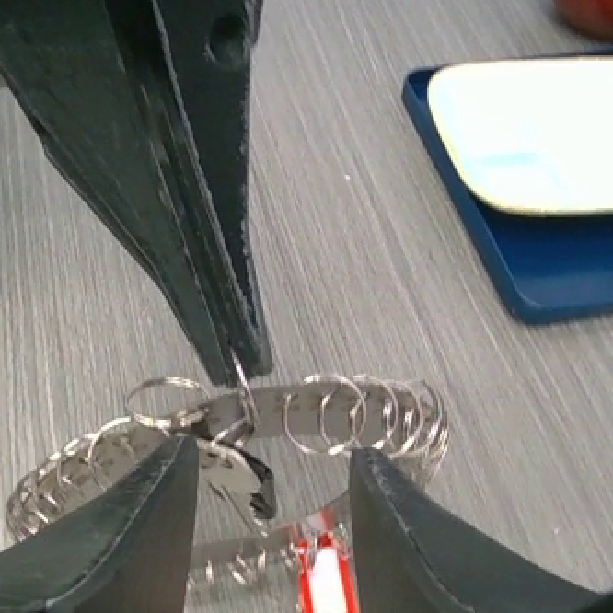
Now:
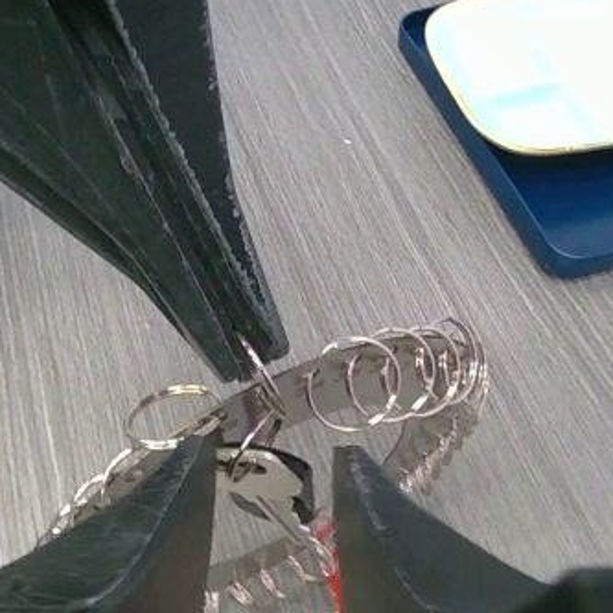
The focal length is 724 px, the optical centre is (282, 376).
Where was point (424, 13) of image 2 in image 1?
[428, 72]
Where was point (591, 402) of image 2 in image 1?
[540, 434]
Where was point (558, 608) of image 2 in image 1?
on the gripper
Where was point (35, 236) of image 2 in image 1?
[52, 225]
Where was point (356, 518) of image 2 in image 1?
on the gripper
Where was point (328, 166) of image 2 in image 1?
[328, 197]
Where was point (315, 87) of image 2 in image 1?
[323, 124]
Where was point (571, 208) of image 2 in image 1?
[539, 263]
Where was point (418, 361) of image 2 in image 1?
moved
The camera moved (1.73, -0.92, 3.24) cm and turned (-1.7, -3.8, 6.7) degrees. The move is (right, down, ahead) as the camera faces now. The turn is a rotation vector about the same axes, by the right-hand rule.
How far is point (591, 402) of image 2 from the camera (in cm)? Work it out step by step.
Match in image 1: (540, 434)
Lens distortion: small
Corrected for the turn = (540, 434) rotated by (1.7, 3.8, -6.7) degrees = (599, 380)
Shift in y = 380 − 402 = -22 px
Pixels from centre = 380 − 376 = 4 px
Depth = (focal length × move down − pixels from centre × move ahead) / shift = (724 × (-0.92) − 4 × 3.24) / (-22) = (-666.08 − 12.96) / (-22) = -679.04 / (-22) = 30.9 cm
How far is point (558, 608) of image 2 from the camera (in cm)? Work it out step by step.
Match in image 1: it moves with the camera, so can't triangulate
Depth ≈ 3.5 cm
